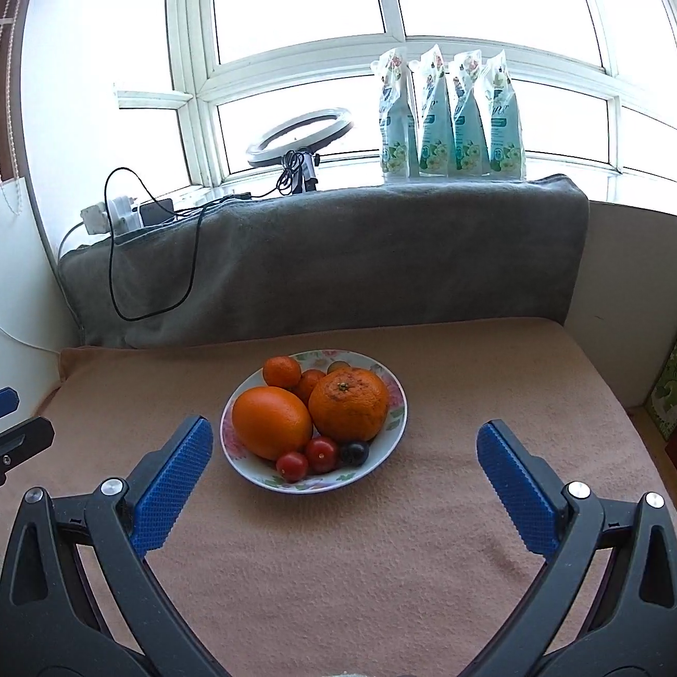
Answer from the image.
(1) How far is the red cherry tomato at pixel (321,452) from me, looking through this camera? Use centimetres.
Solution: Roughly 24.9 cm.
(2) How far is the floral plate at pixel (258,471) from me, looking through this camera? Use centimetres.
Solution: Roughly 25.0 cm.
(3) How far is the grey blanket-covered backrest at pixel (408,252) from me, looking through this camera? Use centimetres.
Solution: Roughly 35.9 cm.
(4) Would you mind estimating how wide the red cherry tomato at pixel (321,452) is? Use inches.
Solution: About 1.0 in.
